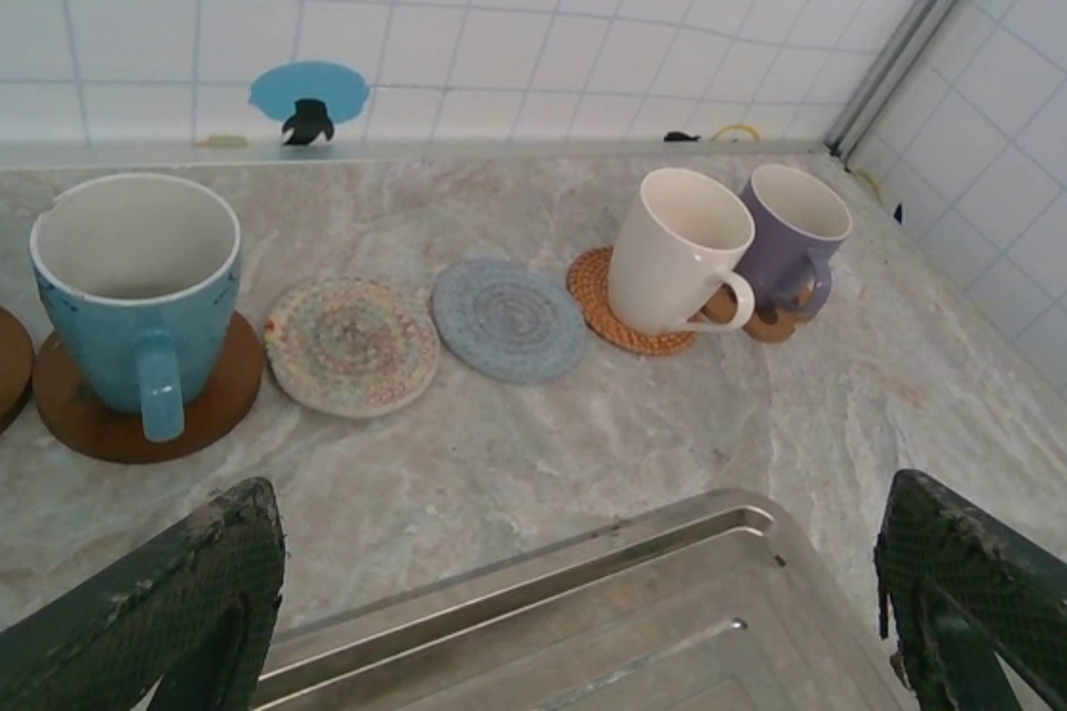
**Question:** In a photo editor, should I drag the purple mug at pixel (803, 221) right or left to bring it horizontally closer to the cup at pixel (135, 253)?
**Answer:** left

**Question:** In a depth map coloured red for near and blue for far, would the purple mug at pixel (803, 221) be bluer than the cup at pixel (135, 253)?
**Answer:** yes

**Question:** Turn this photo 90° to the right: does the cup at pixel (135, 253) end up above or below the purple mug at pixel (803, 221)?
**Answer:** above

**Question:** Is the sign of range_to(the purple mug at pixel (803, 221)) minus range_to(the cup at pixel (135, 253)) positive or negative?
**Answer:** positive

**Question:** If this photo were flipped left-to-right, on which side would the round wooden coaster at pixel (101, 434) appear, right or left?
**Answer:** right

